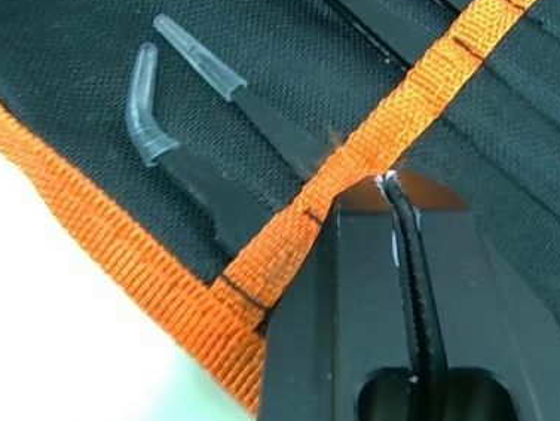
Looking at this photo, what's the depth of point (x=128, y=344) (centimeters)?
It's 11 cm away.
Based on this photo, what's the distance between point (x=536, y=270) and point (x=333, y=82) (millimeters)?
52 mm
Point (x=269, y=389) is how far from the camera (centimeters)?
The camera is 6 cm from point (x=269, y=389).
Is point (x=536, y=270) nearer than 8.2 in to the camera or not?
yes
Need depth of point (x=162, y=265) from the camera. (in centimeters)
The camera is 10 cm from point (x=162, y=265).
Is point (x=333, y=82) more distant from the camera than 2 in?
yes
